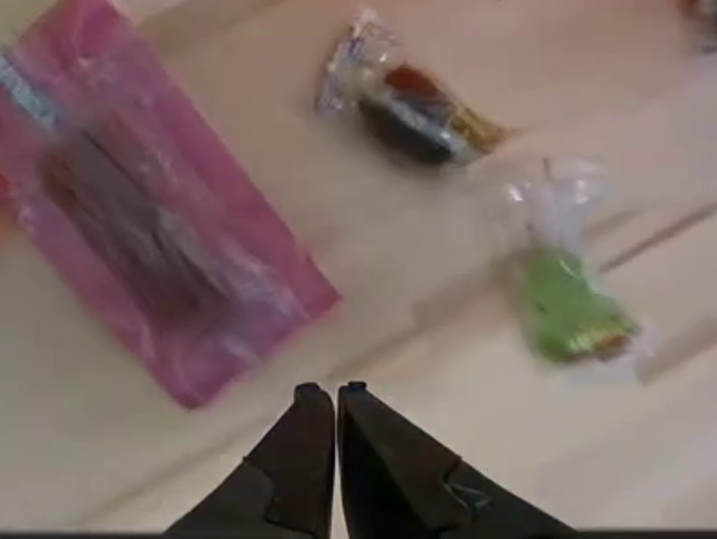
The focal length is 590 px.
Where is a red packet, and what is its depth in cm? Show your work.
Location: (136, 202)
Edge pixels: (9, 48), (269, 354)
Span in the image = sqrt((269 - 9)^2 + (354 - 48)^2) = 402 px
Physical span ≈ 11.2 cm
Depth = focal length * physical span / span in the image = 590 * 11.2 / 402 = 16.4 cm
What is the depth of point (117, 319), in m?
0.172
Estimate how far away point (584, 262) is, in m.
0.188
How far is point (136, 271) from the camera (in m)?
0.170
